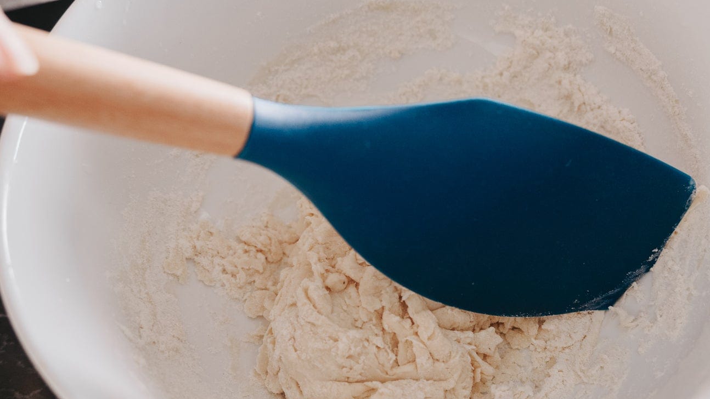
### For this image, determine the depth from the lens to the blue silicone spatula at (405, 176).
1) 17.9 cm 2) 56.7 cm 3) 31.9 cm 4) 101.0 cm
3

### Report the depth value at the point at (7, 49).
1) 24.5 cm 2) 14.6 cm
1

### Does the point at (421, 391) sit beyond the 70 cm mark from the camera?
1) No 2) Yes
1

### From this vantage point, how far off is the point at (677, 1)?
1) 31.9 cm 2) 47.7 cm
1

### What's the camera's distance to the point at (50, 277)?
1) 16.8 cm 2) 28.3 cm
2

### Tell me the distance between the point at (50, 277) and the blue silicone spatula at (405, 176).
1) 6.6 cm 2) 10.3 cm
2

